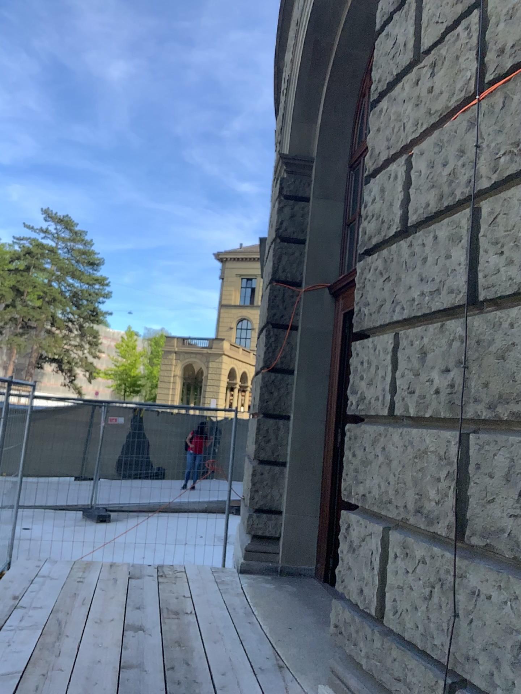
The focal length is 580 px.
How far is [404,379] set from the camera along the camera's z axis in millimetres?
2959

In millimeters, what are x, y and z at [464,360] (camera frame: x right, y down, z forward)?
(887, 91, 2523)

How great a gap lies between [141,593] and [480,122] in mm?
4416

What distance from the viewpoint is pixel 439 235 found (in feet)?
9.30

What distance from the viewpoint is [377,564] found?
2.96 m

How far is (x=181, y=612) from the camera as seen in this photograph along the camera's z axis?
459 centimetres

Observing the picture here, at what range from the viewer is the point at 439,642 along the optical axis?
2428 millimetres

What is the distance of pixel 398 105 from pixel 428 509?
7.48 ft

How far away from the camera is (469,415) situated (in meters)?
2.44

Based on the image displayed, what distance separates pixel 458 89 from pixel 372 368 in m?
1.50

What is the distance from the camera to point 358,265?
3.60 m

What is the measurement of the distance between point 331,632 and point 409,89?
315 cm

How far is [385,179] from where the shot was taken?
346 cm

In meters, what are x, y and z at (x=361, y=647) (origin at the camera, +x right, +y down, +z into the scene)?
(0.52, 1.59, 2.99)

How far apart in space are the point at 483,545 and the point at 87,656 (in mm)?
2714

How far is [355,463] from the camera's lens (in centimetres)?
335

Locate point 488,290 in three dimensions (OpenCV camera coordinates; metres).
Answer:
(0.96, -0.21, 2.44)
